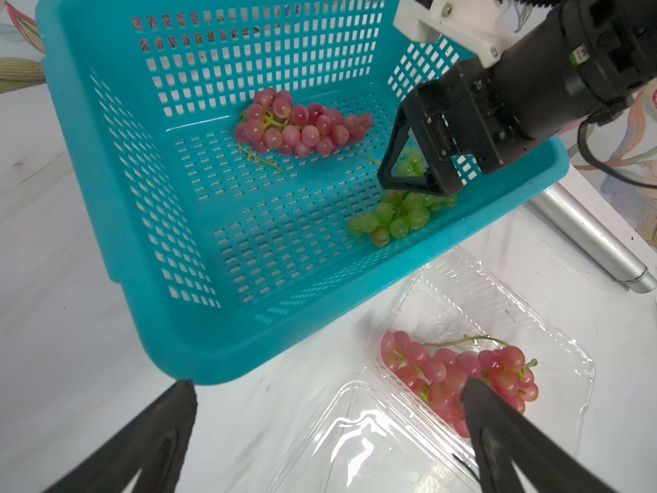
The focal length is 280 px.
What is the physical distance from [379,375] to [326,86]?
0.30 metres

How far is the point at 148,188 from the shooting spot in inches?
7.10

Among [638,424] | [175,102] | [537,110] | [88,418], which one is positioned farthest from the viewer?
[638,424]

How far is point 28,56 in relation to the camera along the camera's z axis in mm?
251

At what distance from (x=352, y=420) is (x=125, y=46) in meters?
0.32

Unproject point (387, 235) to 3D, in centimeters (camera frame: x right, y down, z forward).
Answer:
(5.5, -1.0, 26.0)

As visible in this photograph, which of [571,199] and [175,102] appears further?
[571,199]

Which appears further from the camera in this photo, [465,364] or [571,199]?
[571,199]

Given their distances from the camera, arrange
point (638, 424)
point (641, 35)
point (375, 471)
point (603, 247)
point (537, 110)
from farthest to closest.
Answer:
point (603, 247)
point (638, 424)
point (375, 471)
point (537, 110)
point (641, 35)

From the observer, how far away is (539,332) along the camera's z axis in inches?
11.66

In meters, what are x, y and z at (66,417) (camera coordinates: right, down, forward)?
(-0.172, 0.105, 0.185)

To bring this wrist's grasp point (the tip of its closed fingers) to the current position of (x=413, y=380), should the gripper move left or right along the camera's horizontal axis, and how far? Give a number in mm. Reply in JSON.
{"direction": "right", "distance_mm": 67}

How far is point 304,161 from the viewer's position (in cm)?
29.7

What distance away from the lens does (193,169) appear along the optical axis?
264 mm

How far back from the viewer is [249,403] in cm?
21.2

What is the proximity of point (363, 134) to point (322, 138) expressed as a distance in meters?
0.05

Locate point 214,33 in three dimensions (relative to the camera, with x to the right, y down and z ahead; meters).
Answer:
(-0.097, -0.171, 0.233)

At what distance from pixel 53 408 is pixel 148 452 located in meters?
0.18

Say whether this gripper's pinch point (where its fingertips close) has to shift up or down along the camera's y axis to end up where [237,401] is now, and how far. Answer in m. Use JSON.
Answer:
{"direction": "down", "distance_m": 0.060}

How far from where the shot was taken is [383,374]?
24.3 cm

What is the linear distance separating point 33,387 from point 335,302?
0.695 ft

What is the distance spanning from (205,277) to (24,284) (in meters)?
0.13

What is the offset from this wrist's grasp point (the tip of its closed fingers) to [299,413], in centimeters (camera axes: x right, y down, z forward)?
(-2.3, 7.3, 12.1)

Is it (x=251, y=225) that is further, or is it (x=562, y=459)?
(x=251, y=225)

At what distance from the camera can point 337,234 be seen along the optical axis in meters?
0.28

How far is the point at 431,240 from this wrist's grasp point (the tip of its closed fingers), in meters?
0.12

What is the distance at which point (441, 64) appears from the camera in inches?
12.16
